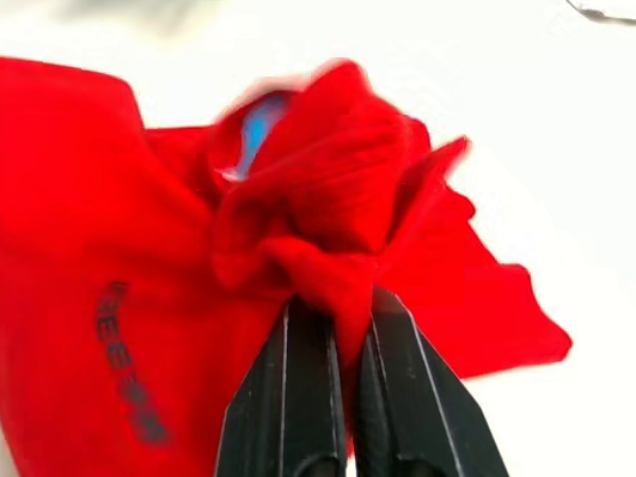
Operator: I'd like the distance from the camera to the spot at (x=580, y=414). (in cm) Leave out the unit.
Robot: 21.1
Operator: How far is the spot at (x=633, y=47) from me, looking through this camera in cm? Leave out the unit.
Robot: 47.9
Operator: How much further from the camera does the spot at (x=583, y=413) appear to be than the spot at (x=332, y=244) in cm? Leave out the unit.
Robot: 13.0
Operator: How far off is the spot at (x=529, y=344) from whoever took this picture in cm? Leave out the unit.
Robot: 22.6
